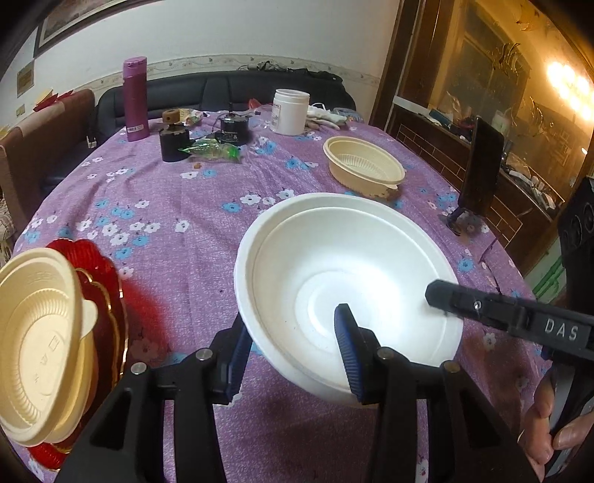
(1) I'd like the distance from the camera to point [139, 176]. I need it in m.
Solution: ~0.297 m
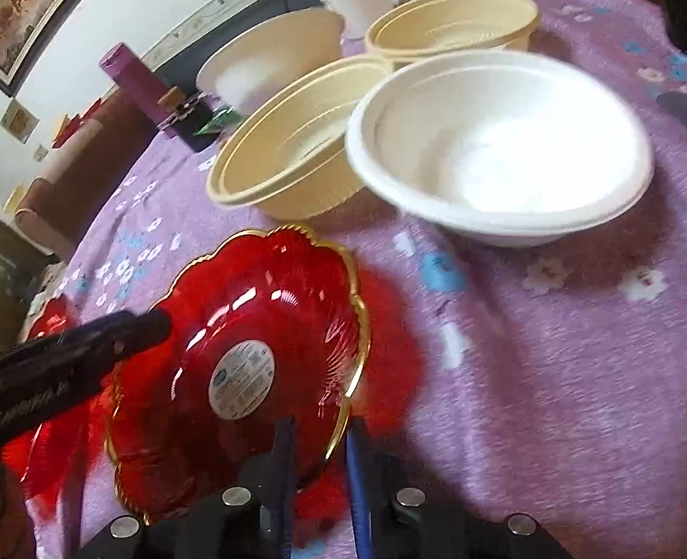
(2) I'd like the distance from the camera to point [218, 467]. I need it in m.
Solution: ~0.145 m
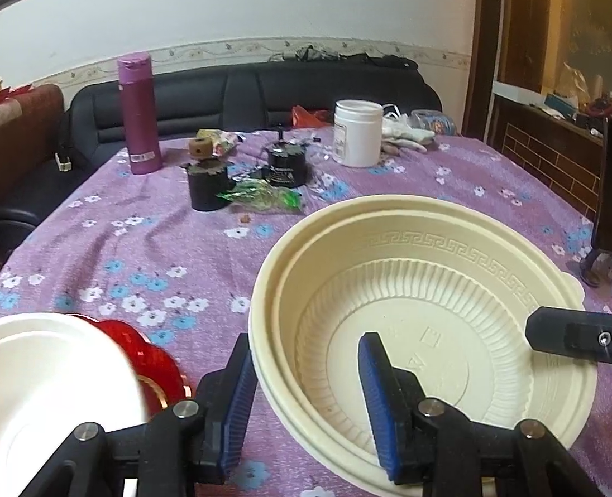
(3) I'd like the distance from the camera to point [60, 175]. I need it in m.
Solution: ~1.218 m
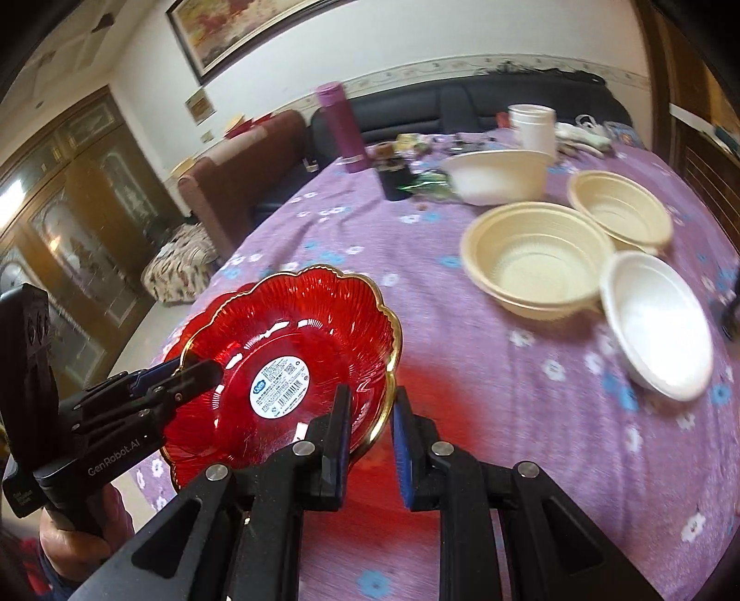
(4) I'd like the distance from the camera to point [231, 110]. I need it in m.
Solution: ~1.631 m
